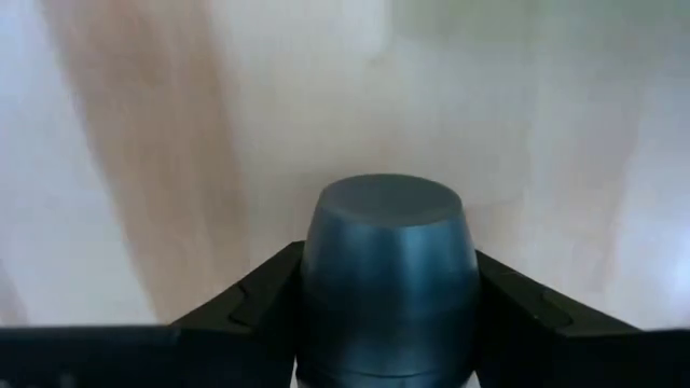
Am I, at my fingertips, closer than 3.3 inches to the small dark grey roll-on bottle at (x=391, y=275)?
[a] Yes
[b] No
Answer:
a
